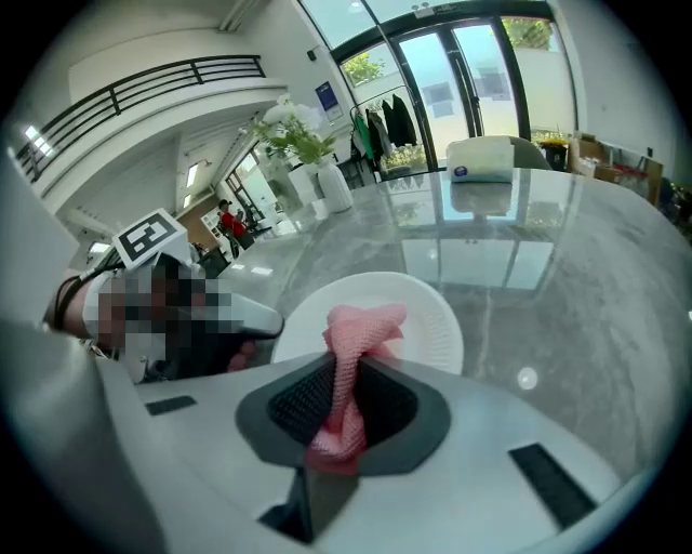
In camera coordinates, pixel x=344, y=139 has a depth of 232.2 centimetres.
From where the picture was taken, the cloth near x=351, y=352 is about 9.8 centimetres away.
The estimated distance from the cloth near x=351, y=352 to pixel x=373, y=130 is 282.6 centimetres.
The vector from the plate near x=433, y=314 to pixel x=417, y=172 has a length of 321.6 centimetres.
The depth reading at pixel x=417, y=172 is 250.1 centimetres.
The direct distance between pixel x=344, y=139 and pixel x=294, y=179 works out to 123.0 centimetres.
